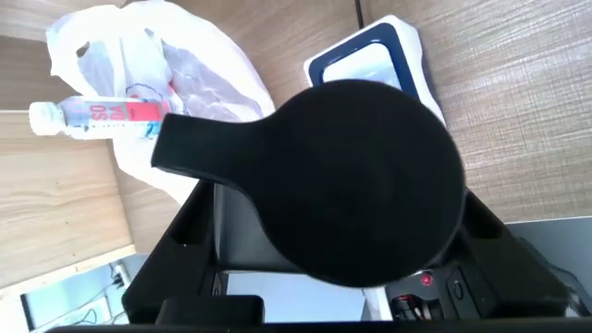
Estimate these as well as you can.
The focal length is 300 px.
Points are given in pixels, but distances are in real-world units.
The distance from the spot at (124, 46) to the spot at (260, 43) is 20.8 cm.
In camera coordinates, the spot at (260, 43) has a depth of 41.9 cm.
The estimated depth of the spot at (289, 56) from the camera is 39.7 cm.
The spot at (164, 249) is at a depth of 8.1 cm.
